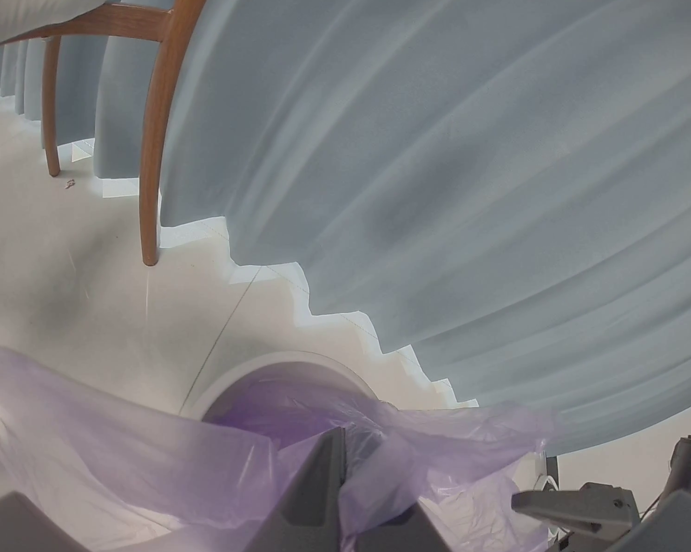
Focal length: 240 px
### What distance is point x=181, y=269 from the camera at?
About 41.4 cm.

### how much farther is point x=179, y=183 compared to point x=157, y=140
About 14.0 cm.

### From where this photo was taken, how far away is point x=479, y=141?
About 29.3 cm.

